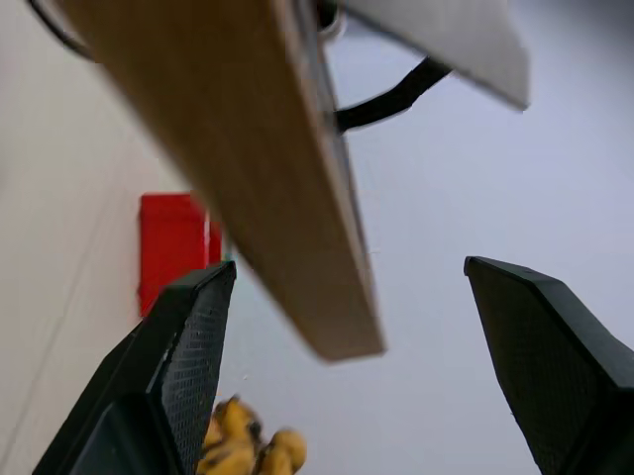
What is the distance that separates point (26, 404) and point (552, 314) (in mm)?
325

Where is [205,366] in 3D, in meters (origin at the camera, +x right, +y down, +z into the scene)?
(-0.021, 0.025, 0.076)

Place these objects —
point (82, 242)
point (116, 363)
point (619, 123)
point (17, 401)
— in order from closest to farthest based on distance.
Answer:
1. point (116, 363)
2. point (17, 401)
3. point (82, 242)
4. point (619, 123)

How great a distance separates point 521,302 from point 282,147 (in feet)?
0.18

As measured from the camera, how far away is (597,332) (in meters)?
0.07

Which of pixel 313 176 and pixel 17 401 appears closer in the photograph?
pixel 313 176

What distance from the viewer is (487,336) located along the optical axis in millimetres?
94

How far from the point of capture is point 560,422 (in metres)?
0.07

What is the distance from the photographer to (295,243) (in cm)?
9.4

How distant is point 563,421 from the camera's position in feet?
0.21

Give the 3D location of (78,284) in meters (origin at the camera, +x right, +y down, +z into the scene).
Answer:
(-0.206, 0.042, 0.342)

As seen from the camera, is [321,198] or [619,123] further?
[619,123]

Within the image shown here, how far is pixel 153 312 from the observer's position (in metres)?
0.07

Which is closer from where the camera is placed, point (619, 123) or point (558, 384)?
point (558, 384)

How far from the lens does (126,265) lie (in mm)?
447

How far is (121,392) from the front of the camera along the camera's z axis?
56 mm

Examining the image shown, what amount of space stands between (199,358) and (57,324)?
11.85 inches

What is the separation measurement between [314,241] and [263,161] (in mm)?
27

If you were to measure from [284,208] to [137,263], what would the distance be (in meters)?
0.43

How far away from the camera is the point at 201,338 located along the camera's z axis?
74 millimetres

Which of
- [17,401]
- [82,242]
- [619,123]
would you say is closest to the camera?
[17,401]

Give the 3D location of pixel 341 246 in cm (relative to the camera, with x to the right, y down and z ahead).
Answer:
(0.7, 0.2, 9.7)

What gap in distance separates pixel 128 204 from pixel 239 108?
0.44m
